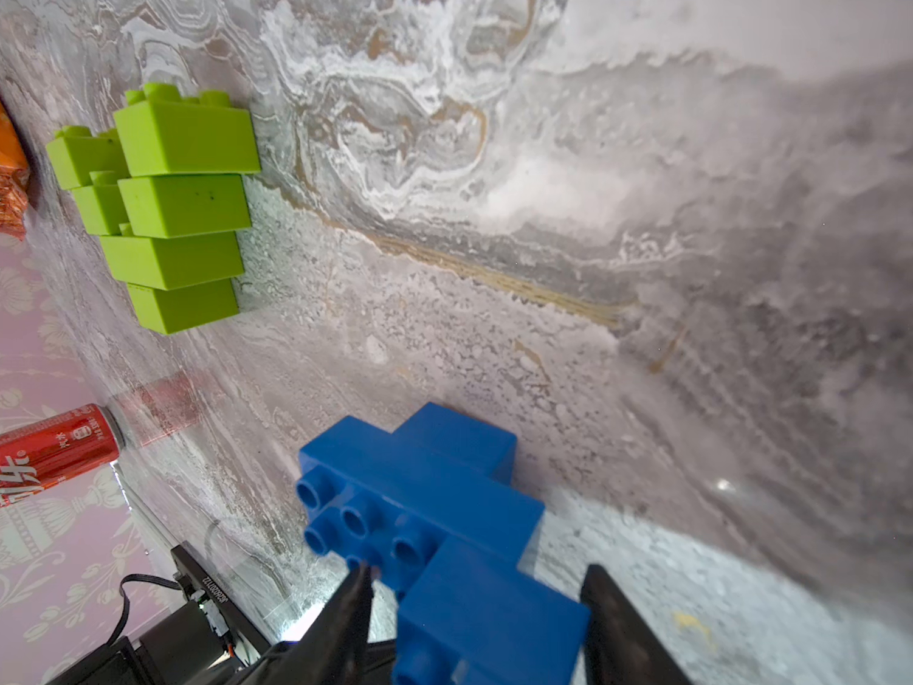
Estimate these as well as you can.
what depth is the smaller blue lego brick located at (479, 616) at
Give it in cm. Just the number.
7.7
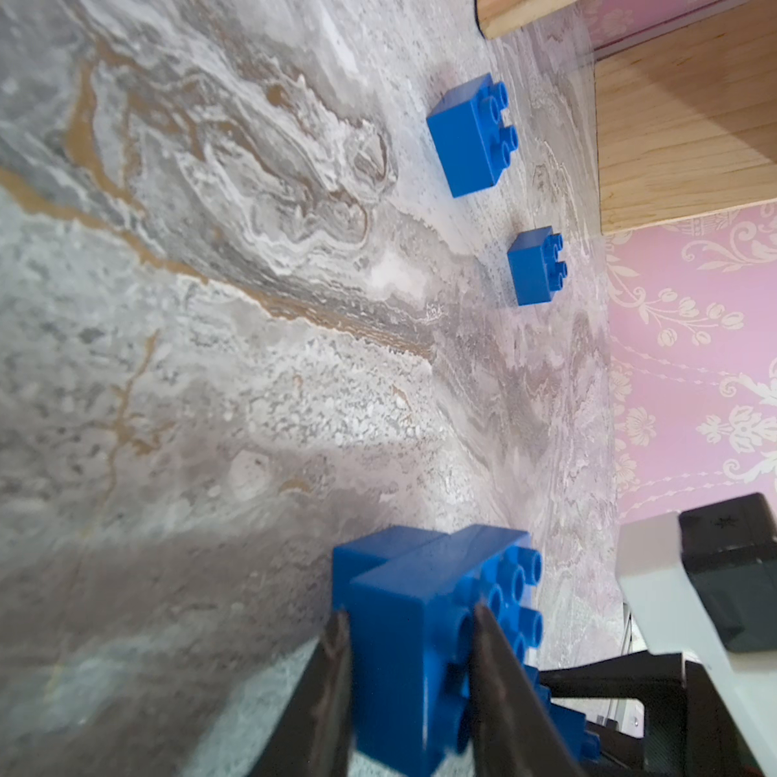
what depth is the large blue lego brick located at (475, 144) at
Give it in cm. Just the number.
17.1
